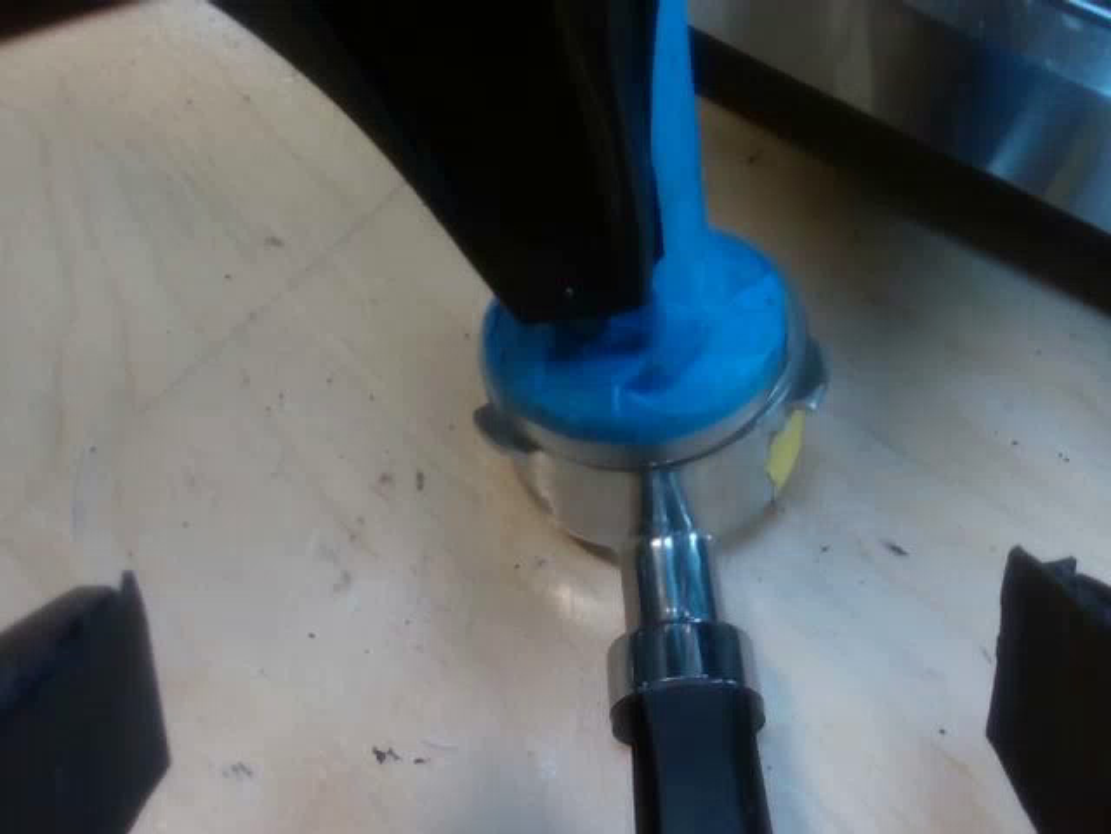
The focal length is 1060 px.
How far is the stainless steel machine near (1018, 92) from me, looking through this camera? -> 21.3 centimetres.
